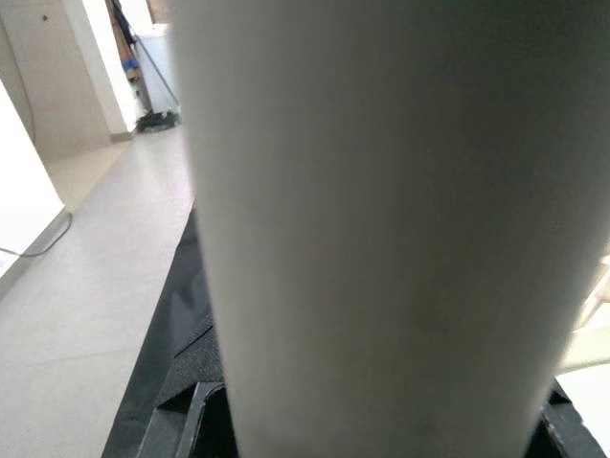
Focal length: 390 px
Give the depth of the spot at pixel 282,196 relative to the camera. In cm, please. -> 4.8cm
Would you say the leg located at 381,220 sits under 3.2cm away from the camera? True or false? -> False
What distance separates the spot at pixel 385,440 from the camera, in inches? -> 2.4in
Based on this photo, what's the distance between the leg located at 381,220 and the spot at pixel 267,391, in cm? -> 3.4cm
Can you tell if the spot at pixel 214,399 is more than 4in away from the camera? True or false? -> False
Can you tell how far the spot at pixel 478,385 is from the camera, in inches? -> 2.2in
